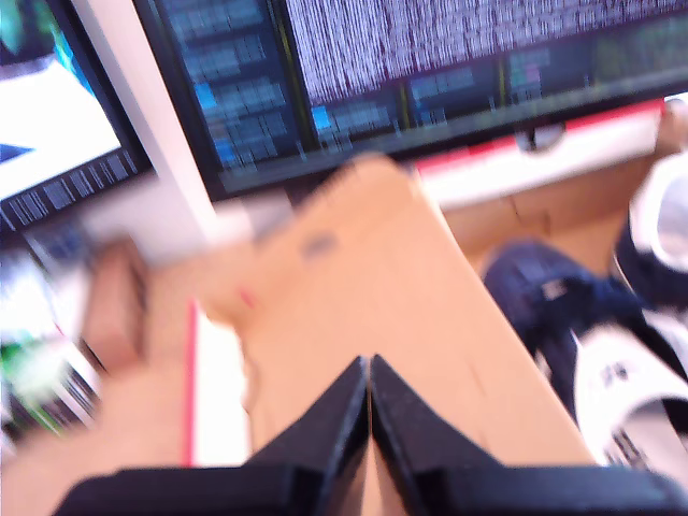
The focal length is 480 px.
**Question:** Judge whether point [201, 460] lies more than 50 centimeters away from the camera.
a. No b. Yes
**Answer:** a.

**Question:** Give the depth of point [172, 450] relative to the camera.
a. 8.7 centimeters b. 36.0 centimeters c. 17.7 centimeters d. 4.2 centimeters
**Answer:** b.

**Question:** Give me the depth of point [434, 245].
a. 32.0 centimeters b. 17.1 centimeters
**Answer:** a.

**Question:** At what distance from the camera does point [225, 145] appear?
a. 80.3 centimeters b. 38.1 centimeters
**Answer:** b.

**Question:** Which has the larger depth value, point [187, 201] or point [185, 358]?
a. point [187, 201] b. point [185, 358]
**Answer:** a.

